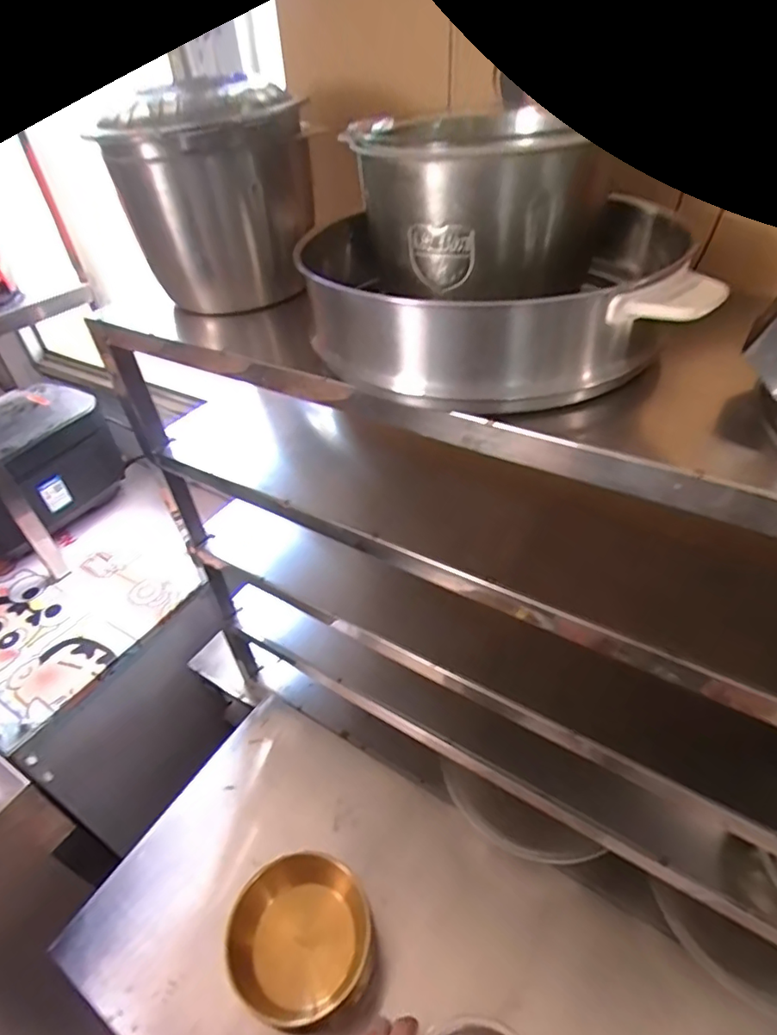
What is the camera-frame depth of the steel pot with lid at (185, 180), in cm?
50.2
